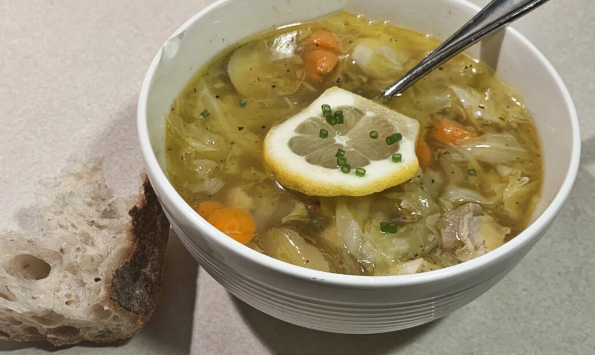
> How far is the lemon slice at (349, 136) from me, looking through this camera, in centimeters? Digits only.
27.4
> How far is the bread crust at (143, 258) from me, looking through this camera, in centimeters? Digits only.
28.4
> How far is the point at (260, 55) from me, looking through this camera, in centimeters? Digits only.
32.2
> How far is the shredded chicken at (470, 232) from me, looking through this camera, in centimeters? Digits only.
25.9
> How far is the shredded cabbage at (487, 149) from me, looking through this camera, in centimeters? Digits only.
28.7
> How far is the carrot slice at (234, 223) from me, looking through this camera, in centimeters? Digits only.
26.1
